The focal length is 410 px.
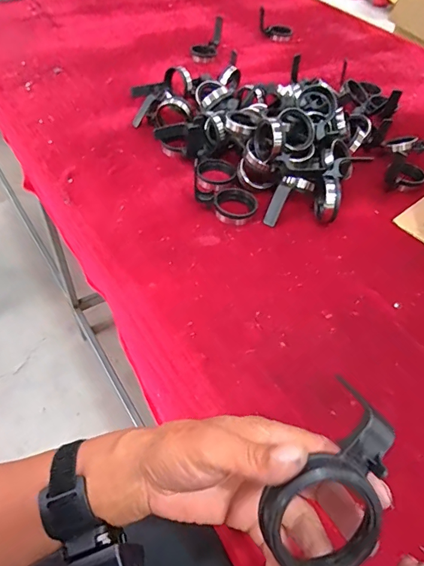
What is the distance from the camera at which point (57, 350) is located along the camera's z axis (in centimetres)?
120.3

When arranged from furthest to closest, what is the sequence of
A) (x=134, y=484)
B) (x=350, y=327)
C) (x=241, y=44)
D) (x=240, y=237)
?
1. (x=241, y=44)
2. (x=240, y=237)
3. (x=350, y=327)
4. (x=134, y=484)

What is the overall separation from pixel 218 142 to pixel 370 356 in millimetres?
448

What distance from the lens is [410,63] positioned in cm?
114.3

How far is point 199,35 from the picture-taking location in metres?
1.219

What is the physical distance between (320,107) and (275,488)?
695 millimetres

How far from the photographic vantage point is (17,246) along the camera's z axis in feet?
4.701

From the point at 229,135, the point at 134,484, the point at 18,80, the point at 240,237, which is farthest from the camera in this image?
the point at 18,80

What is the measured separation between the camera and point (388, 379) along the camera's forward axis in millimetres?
499

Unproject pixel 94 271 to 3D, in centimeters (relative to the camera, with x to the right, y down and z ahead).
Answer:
(-16.7, -1.7, 58.4)

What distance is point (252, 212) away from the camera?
2.136 feet

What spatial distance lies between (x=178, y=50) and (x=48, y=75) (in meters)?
0.376

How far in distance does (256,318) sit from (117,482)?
299 millimetres

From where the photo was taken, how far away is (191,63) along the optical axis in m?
1.067

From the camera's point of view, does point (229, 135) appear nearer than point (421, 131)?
Yes

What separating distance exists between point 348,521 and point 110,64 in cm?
106.5

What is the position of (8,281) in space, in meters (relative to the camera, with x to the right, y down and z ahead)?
(-0.695, -0.005, 1.390)

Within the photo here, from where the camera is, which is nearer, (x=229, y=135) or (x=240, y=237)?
(x=240, y=237)

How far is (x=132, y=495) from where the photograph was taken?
0.286 m

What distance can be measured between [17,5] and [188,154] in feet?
3.078

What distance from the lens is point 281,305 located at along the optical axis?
0.560 meters

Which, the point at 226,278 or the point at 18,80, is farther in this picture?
the point at 18,80

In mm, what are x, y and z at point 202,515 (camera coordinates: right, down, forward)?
(-7, 168, 295)
